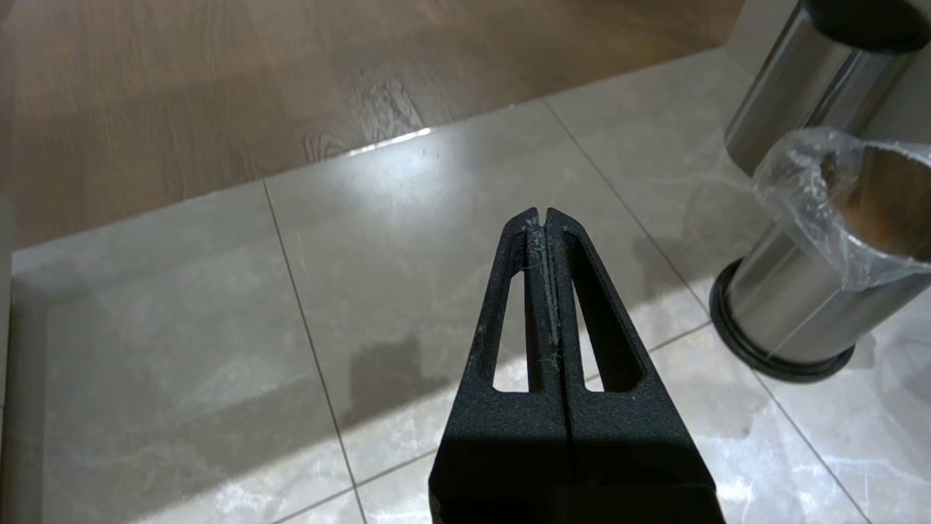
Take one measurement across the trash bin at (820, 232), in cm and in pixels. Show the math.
Actual size ≈ 25.1 cm
Opposite edges: (766, 157), (883, 318)
Size in the image = √((883 - 766)² + (318 - 157)²) = 199 px
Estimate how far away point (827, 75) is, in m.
0.871
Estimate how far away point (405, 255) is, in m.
0.950
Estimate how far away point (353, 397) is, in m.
0.794
